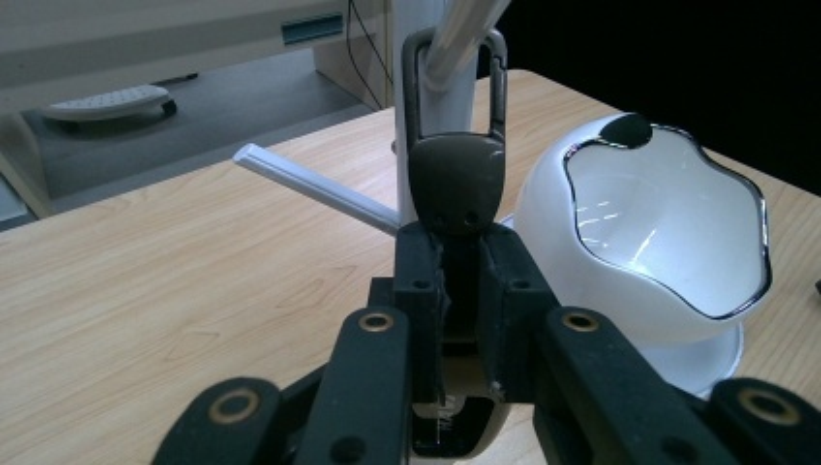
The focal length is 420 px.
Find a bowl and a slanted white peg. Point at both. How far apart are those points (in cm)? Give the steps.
Bowl: pixel (550, 194), depth ≈ 21.0 cm
Slanted white peg: pixel (465, 30), depth ≈ 8.3 cm
Offset in the image plane ≈ 6.3 cm
Depth offset = 21.0 - 8.3 = 12.7 cm
Total distance = √(offset in the image plane² + depth offset²) = √(6.3² + 12.7²) = 14.2 cm
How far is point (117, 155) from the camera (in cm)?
146.9
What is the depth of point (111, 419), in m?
0.220
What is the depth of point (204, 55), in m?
1.224
